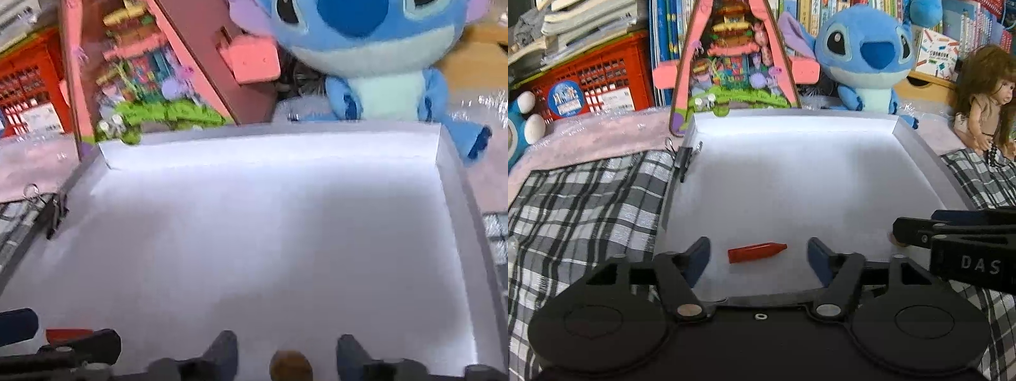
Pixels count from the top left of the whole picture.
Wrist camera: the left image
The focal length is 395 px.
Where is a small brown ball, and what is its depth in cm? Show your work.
Pixel: (291, 370)
Edges: (269, 373), (313, 373)
Size in the image = 313 - 269 = 44 px
Actual size ~ 2.0 cm
Depth = focal length * actual size / size in the image = 395 * 2.0 / 44 = 18.0 cm
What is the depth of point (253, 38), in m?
0.290
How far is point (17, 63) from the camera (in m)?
0.345
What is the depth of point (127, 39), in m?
0.267
